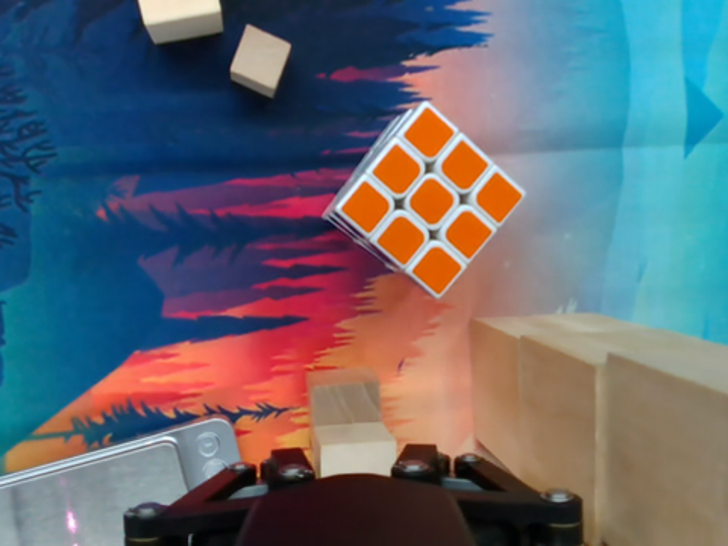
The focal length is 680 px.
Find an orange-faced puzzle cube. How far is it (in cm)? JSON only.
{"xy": [428, 199], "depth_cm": 26.5}
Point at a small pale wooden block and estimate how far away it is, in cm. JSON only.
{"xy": [258, 62], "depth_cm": 28.5}
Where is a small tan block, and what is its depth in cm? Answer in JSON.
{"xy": [354, 448], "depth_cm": 26.5}
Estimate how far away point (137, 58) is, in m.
0.296
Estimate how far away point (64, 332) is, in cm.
30.1
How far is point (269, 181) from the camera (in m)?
0.309
